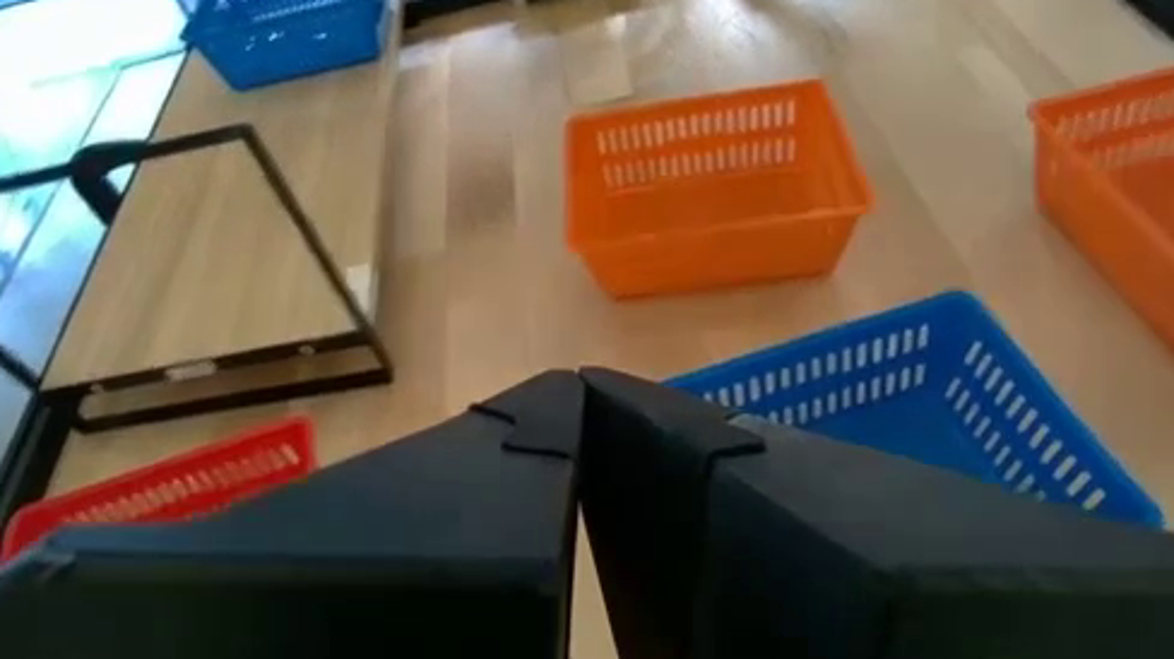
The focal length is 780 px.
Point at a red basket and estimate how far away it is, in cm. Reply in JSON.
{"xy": [220, 475], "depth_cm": 39.7}
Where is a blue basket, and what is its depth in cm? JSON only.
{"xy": [289, 20], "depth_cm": 61.3}
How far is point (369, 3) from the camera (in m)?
0.603
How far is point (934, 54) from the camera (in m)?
0.558
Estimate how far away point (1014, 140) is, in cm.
48.2
